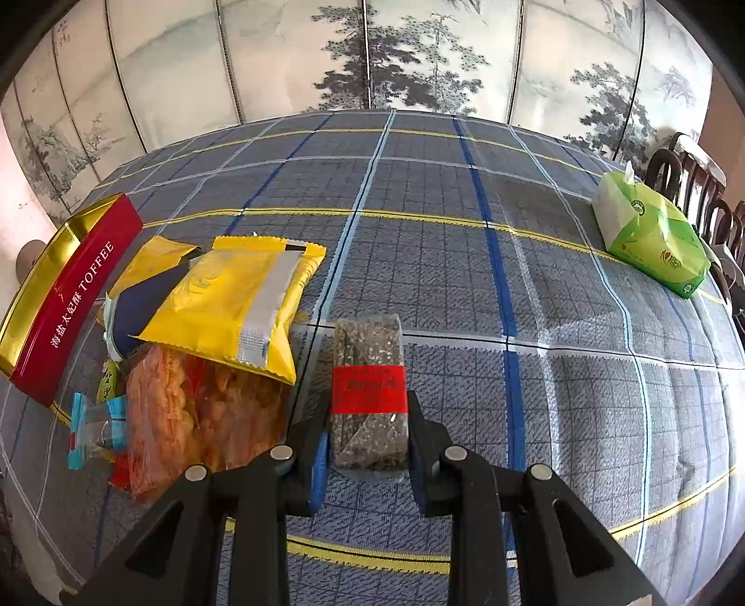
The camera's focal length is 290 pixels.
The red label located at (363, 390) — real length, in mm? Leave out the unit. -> 26
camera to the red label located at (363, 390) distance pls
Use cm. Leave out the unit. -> 9.9
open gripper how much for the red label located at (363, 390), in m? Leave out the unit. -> 0.018
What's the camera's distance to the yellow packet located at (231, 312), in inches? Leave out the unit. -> 4.2
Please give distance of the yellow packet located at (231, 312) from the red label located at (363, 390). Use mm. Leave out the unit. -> 61
